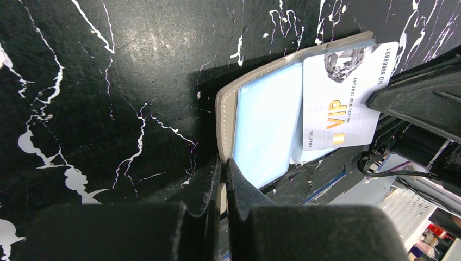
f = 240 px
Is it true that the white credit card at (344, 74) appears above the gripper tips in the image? Yes.
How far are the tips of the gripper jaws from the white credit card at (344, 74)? The white credit card at (344, 74) is 96 mm away.
